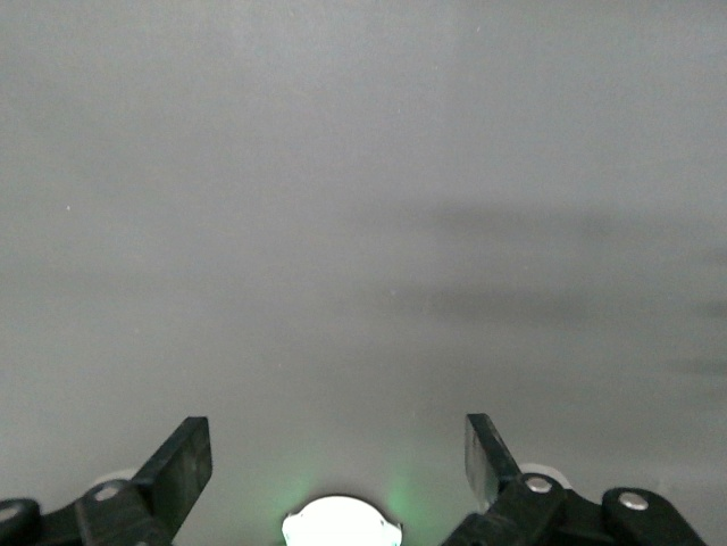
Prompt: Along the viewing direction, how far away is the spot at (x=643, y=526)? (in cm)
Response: Approximately 8.9 centimeters.

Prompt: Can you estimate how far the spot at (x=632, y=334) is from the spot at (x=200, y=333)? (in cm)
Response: The distance is about 54.9 centimeters.

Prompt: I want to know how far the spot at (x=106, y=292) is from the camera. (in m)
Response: Maybe 0.564 meters.

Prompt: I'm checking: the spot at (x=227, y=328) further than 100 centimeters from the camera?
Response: No.

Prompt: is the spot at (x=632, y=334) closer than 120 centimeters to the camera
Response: Yes.

